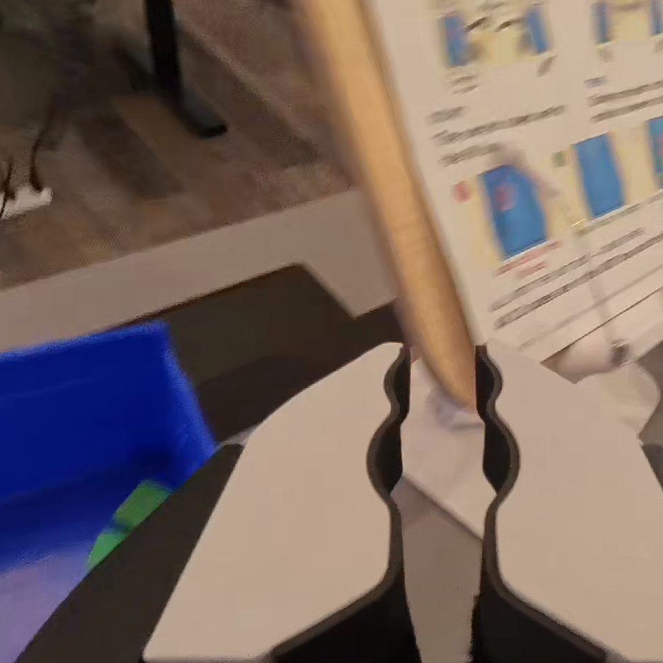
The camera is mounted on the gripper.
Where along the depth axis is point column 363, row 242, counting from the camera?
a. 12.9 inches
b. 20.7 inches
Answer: b
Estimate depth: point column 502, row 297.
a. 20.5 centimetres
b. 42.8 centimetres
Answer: a
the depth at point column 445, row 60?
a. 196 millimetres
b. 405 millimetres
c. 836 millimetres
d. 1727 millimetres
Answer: a
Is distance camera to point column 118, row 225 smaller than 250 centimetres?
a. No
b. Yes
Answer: b
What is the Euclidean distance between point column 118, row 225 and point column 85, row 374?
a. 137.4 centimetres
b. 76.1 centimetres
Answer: a
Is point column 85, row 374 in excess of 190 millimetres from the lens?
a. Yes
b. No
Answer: a
